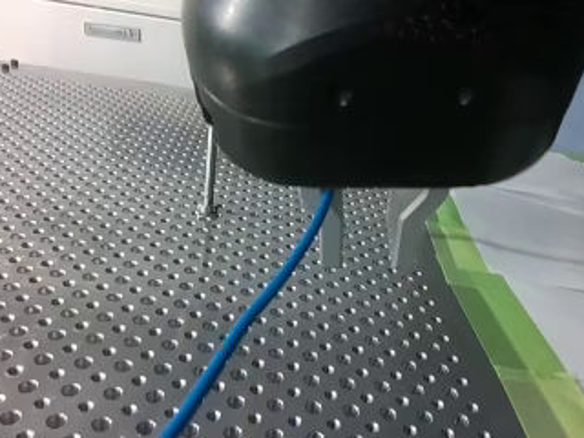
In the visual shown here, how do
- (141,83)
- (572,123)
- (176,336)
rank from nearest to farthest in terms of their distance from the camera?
(176,336) → (141,83) → (572,123)

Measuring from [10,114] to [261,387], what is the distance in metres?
0.478

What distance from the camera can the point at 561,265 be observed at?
1.614ft

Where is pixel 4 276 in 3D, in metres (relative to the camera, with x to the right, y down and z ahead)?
(-0.178, 0.036, 0.356)

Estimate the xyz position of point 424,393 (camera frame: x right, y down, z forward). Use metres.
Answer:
(0.074, 0.098, 0.306)

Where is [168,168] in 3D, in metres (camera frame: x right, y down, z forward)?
(-0.119, -0.048, 0.547)

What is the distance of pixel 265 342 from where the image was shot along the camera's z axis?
32.7cm

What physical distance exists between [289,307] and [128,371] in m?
0.115

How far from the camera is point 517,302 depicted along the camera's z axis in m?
0.411

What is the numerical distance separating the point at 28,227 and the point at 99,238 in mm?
50

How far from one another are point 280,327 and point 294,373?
41 millimetres

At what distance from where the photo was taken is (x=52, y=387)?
0.906 ft

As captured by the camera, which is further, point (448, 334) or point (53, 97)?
point (53, 97)

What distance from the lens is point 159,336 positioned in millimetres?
320

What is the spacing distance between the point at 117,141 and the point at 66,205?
0.159m

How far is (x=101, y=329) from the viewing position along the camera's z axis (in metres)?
0.319

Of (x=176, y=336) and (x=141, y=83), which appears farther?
(x=141, y=83)

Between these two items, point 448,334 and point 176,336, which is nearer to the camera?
point 176,336

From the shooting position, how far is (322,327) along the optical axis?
0.352 metres

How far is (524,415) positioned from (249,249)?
0.738 ft

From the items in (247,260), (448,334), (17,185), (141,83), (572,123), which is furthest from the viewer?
(572,123)

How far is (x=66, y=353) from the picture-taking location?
29.8 centimetres

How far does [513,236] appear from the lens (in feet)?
1.752
